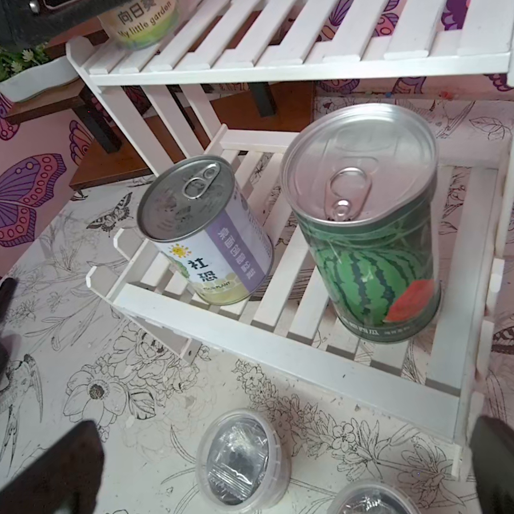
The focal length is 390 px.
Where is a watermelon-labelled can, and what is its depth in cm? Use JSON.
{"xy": [360, 164], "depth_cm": 18.6}
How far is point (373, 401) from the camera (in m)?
0.221
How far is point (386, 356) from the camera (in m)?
0.243
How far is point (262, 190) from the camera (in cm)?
37.3
